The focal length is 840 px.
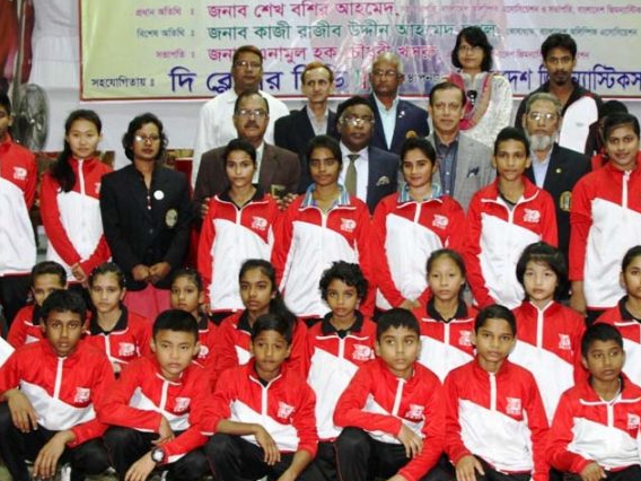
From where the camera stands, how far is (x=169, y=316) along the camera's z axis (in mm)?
3368

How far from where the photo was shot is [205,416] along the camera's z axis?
10.7 ft

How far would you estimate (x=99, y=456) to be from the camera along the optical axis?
3.33 metres

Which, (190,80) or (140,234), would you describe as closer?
(140,234)

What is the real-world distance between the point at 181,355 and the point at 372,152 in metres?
1.40

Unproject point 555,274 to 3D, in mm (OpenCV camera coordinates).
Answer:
(946, 138, 3353)

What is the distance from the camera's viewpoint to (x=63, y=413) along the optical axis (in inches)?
138

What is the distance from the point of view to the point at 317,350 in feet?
11.4

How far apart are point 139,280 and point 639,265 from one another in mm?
2265

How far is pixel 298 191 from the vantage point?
4.35 m

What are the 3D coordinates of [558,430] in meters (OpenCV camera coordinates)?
(0.86, 0.69, 3.00)

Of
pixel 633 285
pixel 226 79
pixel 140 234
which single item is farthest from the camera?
pixel 226 79

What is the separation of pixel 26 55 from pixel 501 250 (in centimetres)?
485

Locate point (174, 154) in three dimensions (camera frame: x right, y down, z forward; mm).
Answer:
(-1094, -648, 6376)

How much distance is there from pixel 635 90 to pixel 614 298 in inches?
123

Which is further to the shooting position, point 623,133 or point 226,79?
point 226,79

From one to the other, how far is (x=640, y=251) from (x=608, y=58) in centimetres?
341

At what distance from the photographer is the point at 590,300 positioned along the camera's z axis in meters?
3.62

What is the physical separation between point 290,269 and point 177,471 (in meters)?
1.08

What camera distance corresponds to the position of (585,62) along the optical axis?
20.4 feet

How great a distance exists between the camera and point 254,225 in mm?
3905

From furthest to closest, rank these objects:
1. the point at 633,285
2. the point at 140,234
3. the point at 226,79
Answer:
1. the point at 226,79
2. the point at 140,234
3. the point at 633,285
